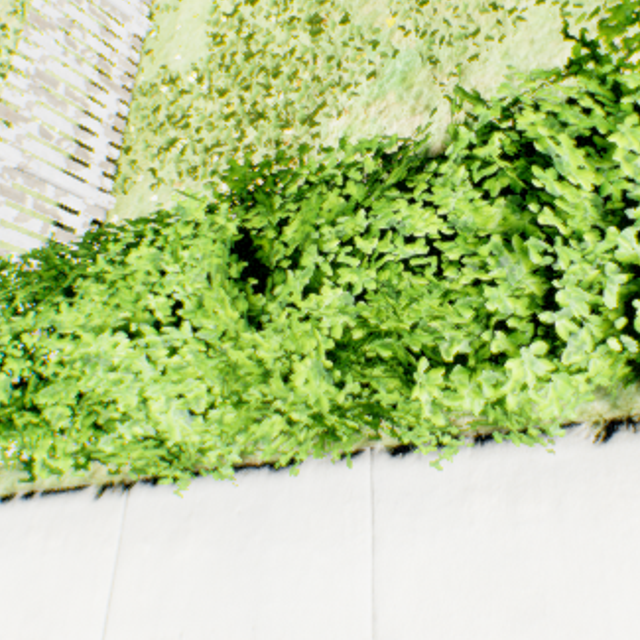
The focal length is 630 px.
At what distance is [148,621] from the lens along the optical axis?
15.8 ft

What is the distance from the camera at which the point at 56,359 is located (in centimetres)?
306

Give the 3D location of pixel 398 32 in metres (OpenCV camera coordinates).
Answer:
(0.69, -2.50, 5.16)

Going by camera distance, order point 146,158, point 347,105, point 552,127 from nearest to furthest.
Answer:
point 552,127 < point 347,105 < point 146,158

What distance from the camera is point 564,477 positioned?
3268 millimetres

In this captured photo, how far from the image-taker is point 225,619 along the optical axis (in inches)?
174

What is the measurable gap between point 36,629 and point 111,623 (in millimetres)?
831

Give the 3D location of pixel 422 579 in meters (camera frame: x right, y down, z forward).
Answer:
(0.60, 1.41, 3.63)

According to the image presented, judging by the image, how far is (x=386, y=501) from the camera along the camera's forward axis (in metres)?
3.90

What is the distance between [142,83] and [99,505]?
4561mm

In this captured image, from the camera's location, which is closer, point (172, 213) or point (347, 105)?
point (172, 213)

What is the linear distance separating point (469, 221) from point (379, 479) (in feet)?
7.17

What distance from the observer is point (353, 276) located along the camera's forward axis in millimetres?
2374

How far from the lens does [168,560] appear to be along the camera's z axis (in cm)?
487

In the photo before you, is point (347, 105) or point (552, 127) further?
point (347, 105)

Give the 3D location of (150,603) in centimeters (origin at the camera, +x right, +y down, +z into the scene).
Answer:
(-109, 189, 485)

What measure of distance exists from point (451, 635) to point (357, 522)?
830 mm

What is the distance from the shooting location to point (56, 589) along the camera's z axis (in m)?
5.51

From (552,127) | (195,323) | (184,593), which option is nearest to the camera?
(552,127)

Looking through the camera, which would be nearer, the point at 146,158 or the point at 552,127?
the point at 552,127

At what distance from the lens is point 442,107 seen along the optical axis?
4620 mm

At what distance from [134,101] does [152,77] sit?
1.12 ft

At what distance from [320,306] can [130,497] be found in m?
3.58
